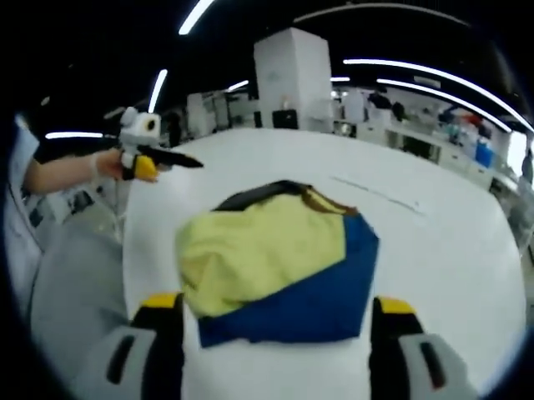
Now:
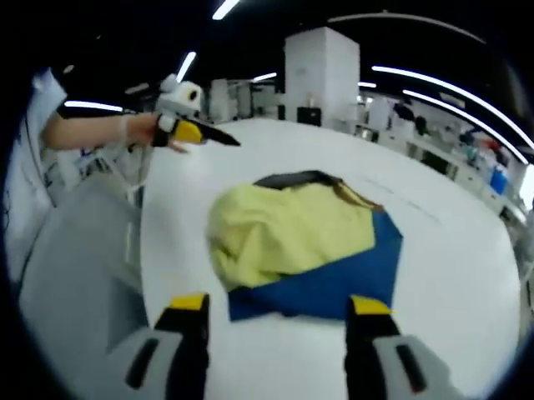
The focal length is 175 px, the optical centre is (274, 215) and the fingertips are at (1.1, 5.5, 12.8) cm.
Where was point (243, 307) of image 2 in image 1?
[212, 335]
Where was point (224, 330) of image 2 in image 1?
[197, 357]
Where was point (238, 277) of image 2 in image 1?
[201, 307]
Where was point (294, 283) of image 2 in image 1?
[257, 309]
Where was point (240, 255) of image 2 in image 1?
[200, 287]
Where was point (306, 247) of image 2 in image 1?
[269, 269]
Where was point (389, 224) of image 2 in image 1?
[363, 228]
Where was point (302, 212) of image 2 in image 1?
[266, 231]
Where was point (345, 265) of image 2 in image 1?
[311, 282]
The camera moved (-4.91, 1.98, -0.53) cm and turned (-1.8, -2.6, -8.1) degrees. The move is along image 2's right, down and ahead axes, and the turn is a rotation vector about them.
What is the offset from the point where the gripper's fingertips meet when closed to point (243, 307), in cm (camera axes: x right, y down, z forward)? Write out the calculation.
Same point in image 1: (212, 335)
Lens distortion: too large to triangulate
Depth by eye ≈ 17.3 cm
Right of the camera ≈ -3.4 cm
Down from the camera ≈ 10.2 cm
From the fingertips = (right, down, depth) − fingertips = (-3.4, 10.2, 17.3) − (1.1, 5.5, 12.8) = (-4.5, 4.7, 4.5) cm
Between the fingers? no
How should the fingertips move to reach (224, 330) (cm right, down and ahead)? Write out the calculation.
Same point in image 1: (197, 357)
Lens distortion: too large to triangulate
Depth by eye ≈ 15.1 cm
Right of the camera ≈ -5.2 cm
Down from the camera ≈ 12.1 cm
From the fingertips = (right, down, depth) − fingertips = (-5.2, 12.1, 15.1) − (1.1, 5.5, 12.8) = (-6.3, 6.6, 2.3) cm
Between the fingers? no
